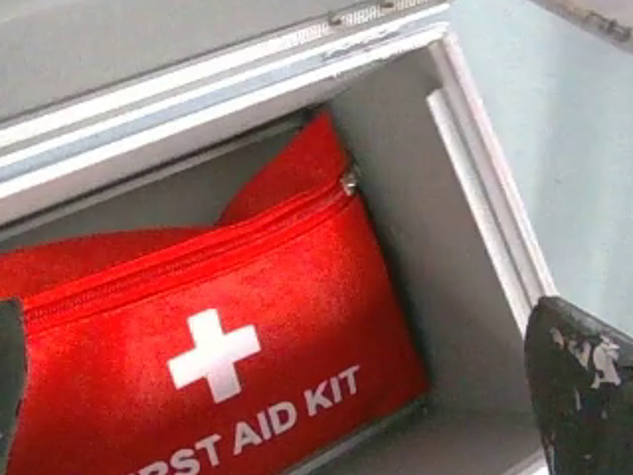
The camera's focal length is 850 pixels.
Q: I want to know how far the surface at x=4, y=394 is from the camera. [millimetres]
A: ~135 mm
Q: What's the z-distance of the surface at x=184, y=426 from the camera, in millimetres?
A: ~321 mm
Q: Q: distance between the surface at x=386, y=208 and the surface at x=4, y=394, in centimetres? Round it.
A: ~24 cm
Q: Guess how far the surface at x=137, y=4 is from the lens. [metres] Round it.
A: ~0.25 m
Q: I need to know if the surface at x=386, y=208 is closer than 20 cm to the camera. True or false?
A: False
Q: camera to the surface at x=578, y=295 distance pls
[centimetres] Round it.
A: ~46 cm
